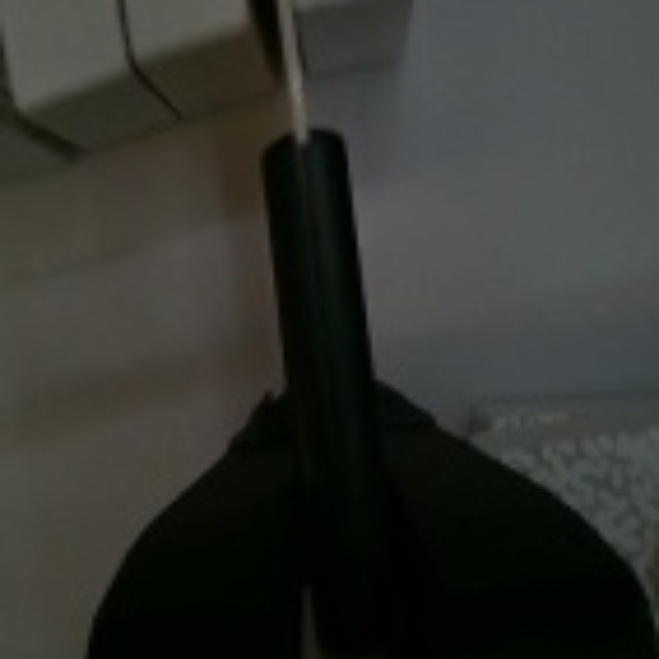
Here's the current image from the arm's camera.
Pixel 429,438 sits 11 centimetres from the camera.
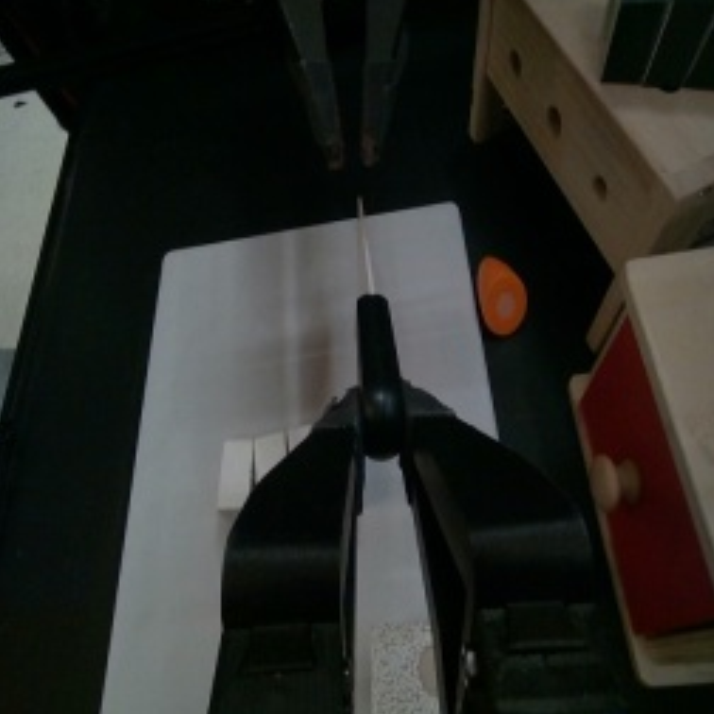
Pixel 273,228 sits 41 centimetres from the camera.
